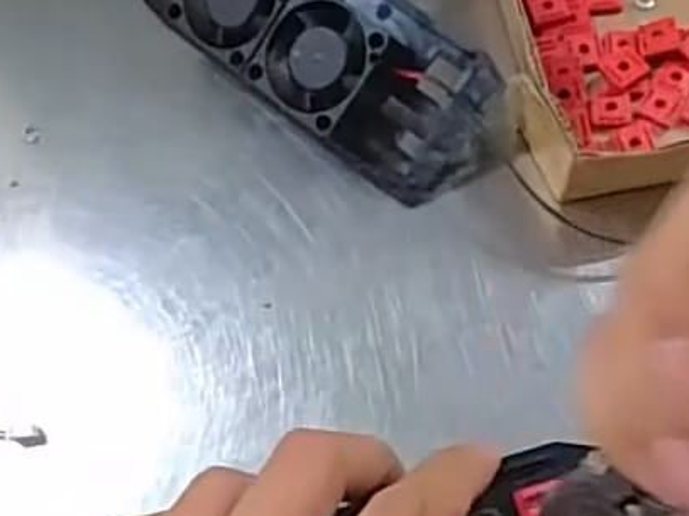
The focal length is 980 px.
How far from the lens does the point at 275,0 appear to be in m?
0.331

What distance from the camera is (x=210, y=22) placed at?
34.2 centimetres

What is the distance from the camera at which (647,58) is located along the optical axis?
334 millimetres

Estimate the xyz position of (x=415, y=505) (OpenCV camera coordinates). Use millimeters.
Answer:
(17, 58, 235)

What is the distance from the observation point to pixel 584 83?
0.333 meters

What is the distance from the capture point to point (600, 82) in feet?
1.093

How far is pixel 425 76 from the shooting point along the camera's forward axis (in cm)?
32.7

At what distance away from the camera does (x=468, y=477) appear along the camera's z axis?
247 mm

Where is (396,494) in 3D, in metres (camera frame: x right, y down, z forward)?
(0.013, 0.056, 0.234)

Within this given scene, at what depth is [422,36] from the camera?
32.8 cm

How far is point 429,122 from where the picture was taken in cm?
32.9
